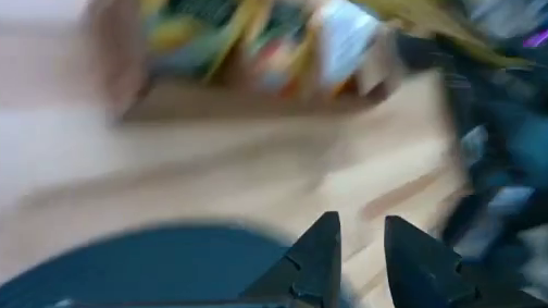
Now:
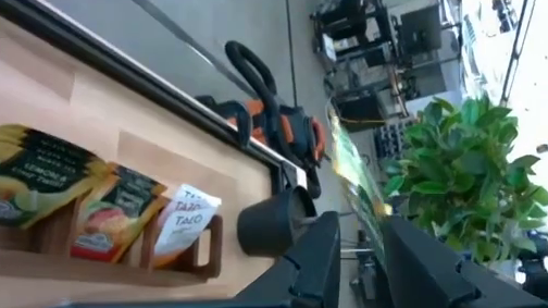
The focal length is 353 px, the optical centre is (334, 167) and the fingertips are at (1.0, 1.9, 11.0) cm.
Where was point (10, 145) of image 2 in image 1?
out of view
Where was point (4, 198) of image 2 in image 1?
[184, 44]
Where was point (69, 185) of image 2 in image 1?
[231, 14]
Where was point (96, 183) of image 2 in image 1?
[254, 7]
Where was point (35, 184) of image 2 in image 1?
[203, 20]
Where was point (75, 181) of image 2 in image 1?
[234, 7]
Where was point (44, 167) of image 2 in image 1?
out of view
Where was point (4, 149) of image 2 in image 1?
out of view
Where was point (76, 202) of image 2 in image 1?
[243, 36]
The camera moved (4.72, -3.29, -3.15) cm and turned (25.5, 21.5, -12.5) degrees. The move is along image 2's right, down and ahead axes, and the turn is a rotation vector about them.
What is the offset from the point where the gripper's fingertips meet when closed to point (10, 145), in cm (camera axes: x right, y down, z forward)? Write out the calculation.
In image 1: out of view, so can't triangulate
Depth ≈ 20.6 cm
Right of the camera ≈ -19.2 cm
Down from the camera ≈ -1.3 cm
Offset = (right, down, depth) - fingertips = (-19.2, -1.3, 20.6) - (1.0, 1.9, 11.0) = (-20.2, -3.2, 9.6) cm
Between the fingers? no
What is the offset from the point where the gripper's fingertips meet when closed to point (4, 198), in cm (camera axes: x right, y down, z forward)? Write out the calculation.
In image 1: (184, 44)
Lens distortion: small
With the camera's turn undone = (184, 44) rotated by (-25.5, -21.5, 12.5) degrees = (32, 146)
Disparity in y = 146 - 198 = -52 px
Pixels from centre = 146 - 167 = -21 px
Depth = (focal length · move down - pixels from centre · move ahead) / disparity = (353 · (-3.29) - (-21) · (-3.15)) / (-52) = (-1161.37 - 66.15) / (-52) = -1227.52 / (-52) = 23.6 cm
Right of the camera ≈ -22.3 cm
Down from the camera ≈ 2.1 cm
Offset = (right, down, depth) - fingertips = (-22.3, 2.1, 23.6) - (1.0, 1.9, 11.0) = (-23.3, 0.2, 12.6) cm
Between the fingers? no
